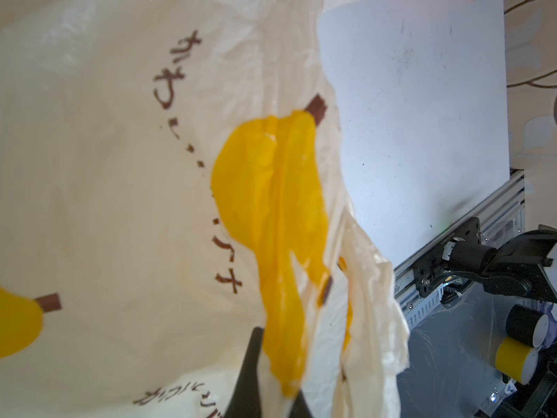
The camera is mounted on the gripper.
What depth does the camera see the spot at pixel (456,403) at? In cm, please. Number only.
55.9
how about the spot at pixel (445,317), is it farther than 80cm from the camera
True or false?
false
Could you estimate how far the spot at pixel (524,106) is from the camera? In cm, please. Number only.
53.5
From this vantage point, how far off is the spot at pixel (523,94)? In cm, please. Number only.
52.9
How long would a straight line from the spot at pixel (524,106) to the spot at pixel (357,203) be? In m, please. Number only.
0.503
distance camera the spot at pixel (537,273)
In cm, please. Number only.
32.5
